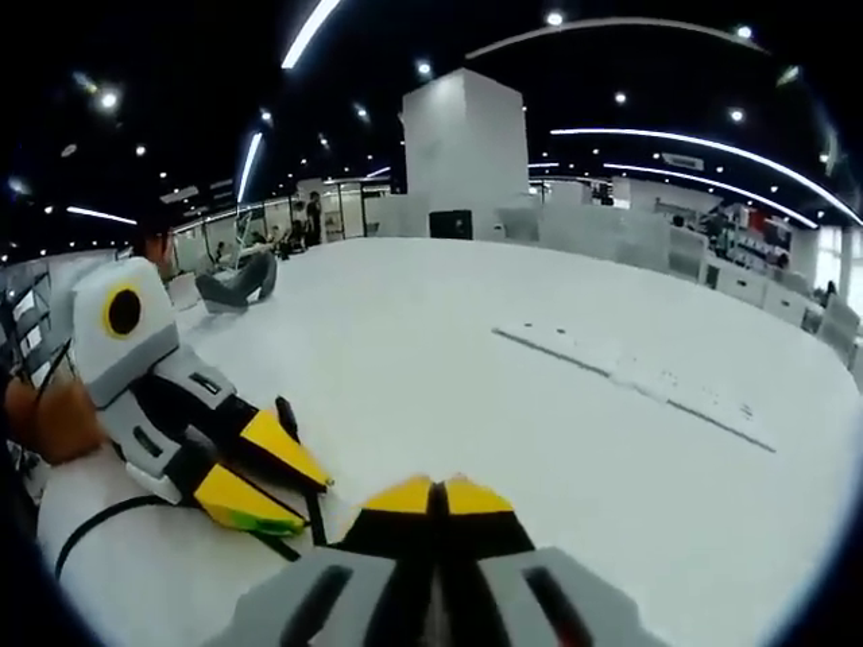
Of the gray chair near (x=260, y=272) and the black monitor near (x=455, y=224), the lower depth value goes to the gray chair.
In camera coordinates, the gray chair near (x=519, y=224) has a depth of 86 inches.
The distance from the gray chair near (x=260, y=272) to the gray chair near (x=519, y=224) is 87 inches.
